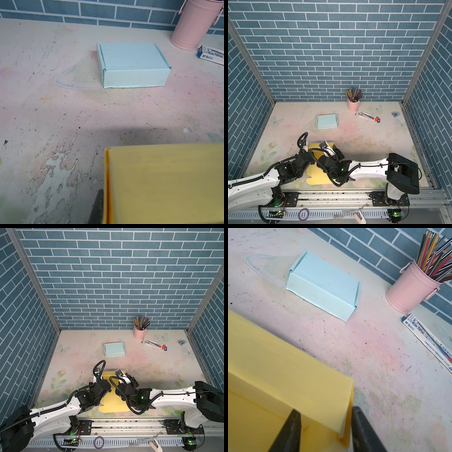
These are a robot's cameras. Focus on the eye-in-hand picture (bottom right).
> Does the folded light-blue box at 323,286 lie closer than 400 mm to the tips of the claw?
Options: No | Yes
Yes
